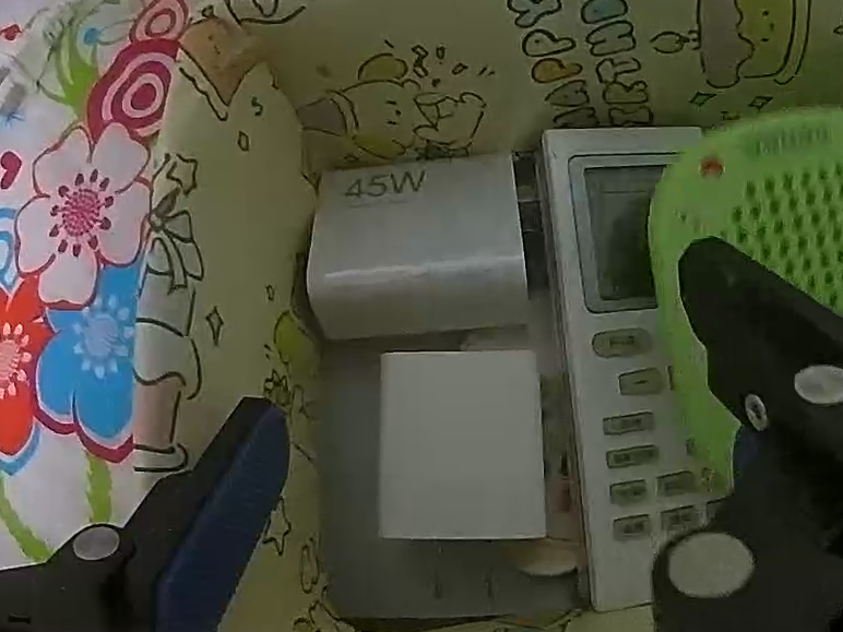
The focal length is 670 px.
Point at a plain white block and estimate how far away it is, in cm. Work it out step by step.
Location: (463, 443)
Endpoints: (380, 447), (542, 444)
Apparent size = √((542 - 380)² + (447 - 444)²) = 162 px
Real size ≈ 3.8 cm
Depth = focal length · real size / apparent size = 670 · 3.8 / 162 = 15.7 cm
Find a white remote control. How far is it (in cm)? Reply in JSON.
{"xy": [625, 340], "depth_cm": 15.5}
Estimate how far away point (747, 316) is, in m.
0.090
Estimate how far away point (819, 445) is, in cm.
6.2
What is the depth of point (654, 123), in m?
0.186
